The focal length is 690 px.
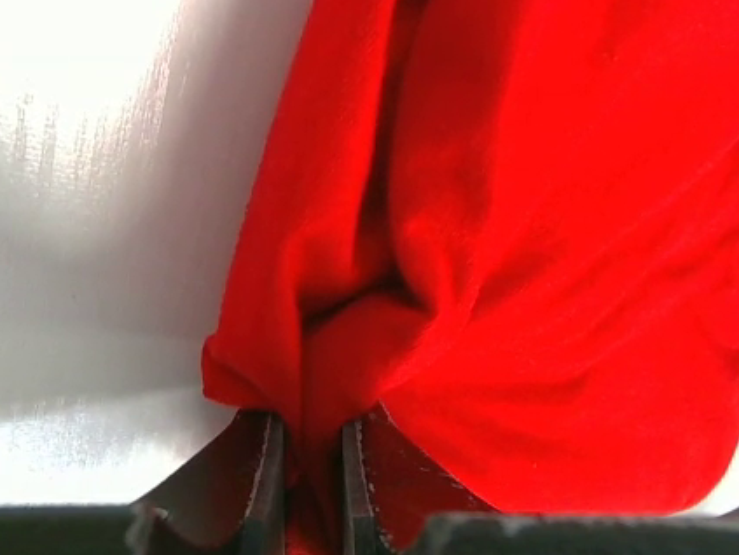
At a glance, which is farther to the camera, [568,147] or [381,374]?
[568,147]

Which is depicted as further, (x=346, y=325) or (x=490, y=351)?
(x=490, y=351)

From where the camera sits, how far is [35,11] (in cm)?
8.9

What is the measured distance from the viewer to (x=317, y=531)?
0.12m

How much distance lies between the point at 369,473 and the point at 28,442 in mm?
65

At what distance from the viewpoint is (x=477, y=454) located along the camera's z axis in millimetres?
173

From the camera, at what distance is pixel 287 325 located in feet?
0.39

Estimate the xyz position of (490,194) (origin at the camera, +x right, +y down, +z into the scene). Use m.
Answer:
(0.024, -0.016, 0.139)

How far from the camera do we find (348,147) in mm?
122

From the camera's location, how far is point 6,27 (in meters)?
0.09

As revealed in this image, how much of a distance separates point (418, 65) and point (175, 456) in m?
0.09

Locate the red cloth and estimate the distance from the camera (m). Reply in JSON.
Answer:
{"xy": [582, 189], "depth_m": 0.167}

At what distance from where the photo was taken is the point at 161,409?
129 millimetres

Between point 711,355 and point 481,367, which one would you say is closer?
point 481,367

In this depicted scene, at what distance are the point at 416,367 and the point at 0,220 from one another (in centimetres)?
7.8

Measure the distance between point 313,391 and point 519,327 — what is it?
0.211ft

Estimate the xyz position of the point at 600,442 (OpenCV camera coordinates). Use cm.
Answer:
(6.8, 4.9, 20.6)

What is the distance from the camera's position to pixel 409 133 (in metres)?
0.13
